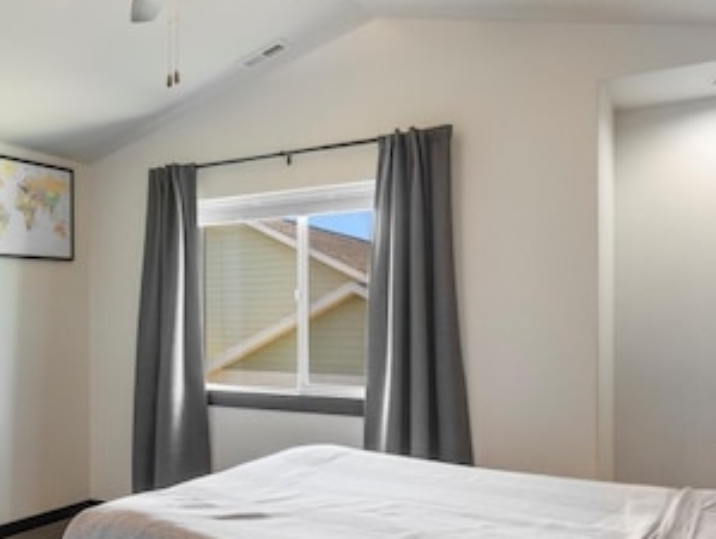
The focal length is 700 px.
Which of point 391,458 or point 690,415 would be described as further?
point 690,415

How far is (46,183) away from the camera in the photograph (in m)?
4.08

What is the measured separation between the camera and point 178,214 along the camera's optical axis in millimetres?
4038

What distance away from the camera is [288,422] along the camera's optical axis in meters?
3.85

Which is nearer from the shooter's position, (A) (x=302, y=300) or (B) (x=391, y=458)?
(B) (x=391, y=458)

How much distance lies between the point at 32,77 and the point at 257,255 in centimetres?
162

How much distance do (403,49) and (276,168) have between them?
0.88 meters

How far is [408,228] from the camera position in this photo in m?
3.56

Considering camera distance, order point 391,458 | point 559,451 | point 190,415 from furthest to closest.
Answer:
1. point 190,415
2. point 559,451
3. point 391,458

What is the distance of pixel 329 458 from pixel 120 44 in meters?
2.08

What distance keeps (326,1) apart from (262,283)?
1587mm

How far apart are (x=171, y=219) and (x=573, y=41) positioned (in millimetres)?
2198

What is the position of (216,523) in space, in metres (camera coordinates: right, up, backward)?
(-0.36, -0.65, -1.71)

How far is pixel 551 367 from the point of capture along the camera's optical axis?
337cm

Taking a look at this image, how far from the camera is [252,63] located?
3829 mm

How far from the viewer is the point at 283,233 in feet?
13.6

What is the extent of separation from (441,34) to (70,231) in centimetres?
242

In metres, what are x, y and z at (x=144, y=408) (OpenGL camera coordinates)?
(-1.26, -0.82, -3.95)

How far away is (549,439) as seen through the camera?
3.34 m

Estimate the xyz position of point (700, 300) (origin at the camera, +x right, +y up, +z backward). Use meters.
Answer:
(1.48, -0.16, -3.58)

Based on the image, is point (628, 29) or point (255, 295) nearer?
point (628, 29)

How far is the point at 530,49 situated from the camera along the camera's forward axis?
3.52 meters

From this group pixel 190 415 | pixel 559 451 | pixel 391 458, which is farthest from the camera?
pixel 190 415
